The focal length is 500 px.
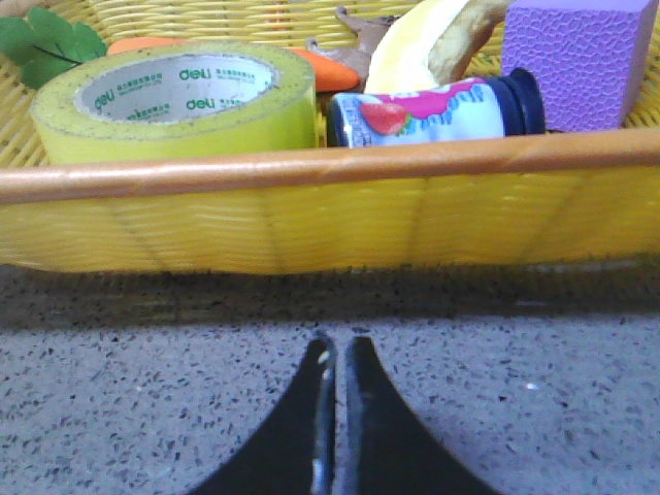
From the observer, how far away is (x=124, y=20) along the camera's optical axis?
0.36 meters

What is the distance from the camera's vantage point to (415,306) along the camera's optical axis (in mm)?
185

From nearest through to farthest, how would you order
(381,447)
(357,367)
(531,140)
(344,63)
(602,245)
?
(381,447)
(357,367)
(531,140)
(602,245)
(344,63)

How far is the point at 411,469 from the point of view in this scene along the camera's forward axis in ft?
0.22

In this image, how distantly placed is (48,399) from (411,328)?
0.394 feet

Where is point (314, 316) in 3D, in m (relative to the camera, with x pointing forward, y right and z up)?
(0.184, -0.007, -0.029)

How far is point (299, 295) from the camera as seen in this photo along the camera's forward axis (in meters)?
0.19

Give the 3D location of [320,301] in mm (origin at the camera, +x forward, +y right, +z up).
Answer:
(190, -5, -24)

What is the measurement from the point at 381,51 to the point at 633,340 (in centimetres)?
19.7

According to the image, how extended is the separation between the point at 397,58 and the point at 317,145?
3.40 inches

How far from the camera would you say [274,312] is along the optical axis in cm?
18.6

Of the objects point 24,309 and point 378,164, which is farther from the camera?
point 24,309

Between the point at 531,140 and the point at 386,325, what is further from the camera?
the point at 386,325

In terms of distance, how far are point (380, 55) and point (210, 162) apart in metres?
0.18

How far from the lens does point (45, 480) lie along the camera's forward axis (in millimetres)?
141

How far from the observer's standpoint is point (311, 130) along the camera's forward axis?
0.21 metres

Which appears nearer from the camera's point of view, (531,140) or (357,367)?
(357,367)

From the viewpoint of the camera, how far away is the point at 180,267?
182 millimetres

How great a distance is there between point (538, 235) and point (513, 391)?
49 mm

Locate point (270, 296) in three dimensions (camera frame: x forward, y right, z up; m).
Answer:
(0.193, -0.024, -0.023)

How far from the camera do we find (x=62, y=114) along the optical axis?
0.616ft

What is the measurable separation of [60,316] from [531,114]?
194 millimetres

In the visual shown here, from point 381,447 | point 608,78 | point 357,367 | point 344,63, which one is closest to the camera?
point 381,447
